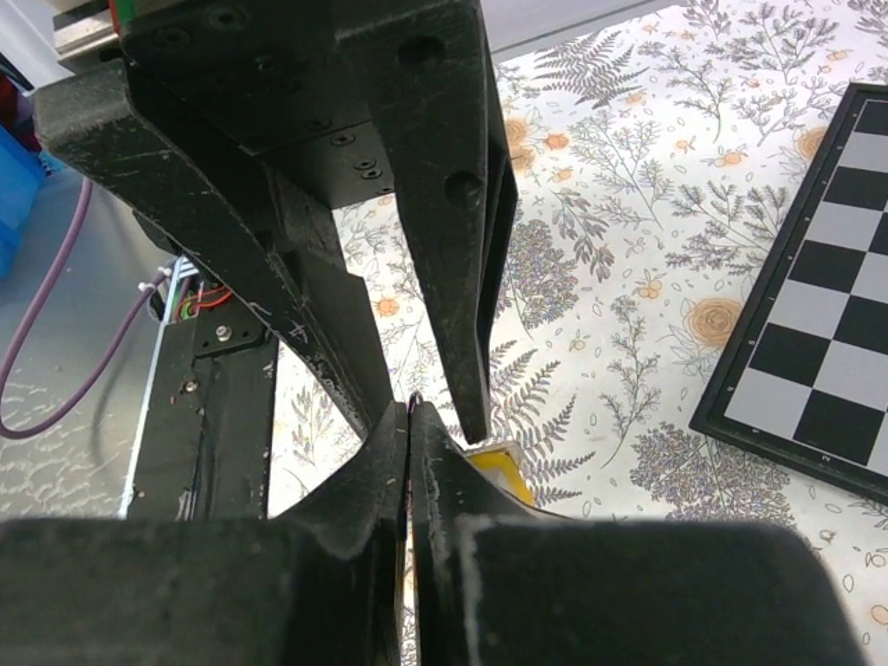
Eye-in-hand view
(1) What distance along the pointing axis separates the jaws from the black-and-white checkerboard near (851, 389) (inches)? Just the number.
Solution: 4.4
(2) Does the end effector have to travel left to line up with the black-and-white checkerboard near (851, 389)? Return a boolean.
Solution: false
